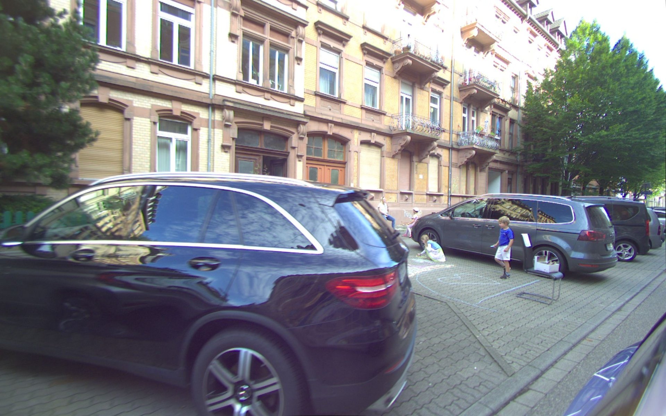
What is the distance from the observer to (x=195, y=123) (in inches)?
439

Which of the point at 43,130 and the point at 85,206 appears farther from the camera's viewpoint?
the point at 43,130

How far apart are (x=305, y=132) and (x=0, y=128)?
9.06 m

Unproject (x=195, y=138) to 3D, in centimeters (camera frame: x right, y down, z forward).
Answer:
(-436, -205, 1125)

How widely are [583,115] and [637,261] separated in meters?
14.2

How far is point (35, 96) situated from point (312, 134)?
9.51 m

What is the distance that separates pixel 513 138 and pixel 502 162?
3.54 m

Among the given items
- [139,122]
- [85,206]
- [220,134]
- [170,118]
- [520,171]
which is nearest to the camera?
[85,206]

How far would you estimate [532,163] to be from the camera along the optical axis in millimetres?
25152

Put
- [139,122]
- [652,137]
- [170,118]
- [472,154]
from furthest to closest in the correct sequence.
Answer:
1. [652,137]
2. [472,154]
3. [170,118]
4. [139,122]

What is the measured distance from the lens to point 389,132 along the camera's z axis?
17.3 m

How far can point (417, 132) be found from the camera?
672 inches

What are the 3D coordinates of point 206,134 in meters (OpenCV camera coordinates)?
(-4.05, -2.23, 11.45)

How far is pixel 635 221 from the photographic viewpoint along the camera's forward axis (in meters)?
9.86

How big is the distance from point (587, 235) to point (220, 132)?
10416 mm

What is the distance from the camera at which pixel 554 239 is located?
7.16 meters

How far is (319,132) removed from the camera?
48.9 feet

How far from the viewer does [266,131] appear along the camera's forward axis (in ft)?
43.2

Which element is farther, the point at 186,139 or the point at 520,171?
the point at 520,171

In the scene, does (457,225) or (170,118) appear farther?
(170,118)

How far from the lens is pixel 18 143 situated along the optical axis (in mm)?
6425

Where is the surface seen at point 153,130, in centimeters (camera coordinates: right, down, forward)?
(-530, -216, 1042)

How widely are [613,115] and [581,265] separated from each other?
17976 mm
